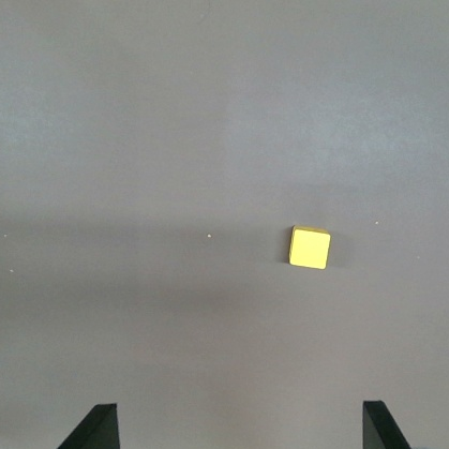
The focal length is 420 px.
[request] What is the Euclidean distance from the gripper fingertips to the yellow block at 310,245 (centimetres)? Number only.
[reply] 42.2
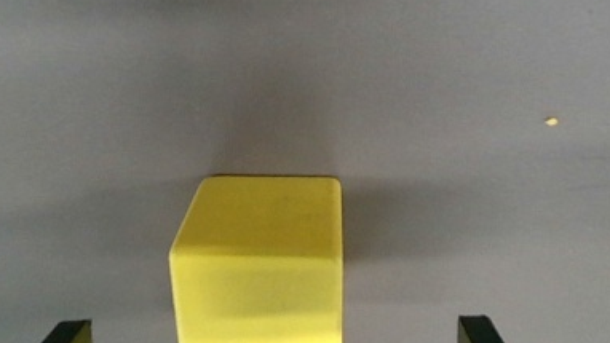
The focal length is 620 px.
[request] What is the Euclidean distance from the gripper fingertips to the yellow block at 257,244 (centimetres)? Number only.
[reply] 2.7
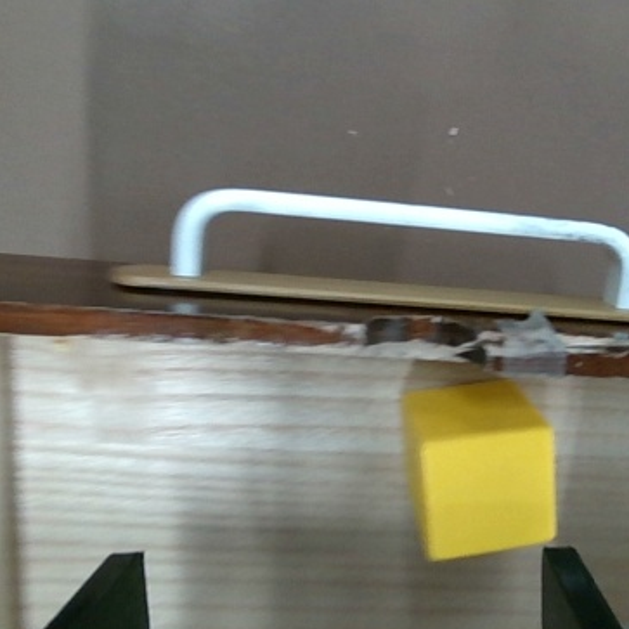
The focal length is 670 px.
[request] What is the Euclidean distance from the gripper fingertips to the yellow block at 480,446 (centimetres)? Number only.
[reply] 7.9
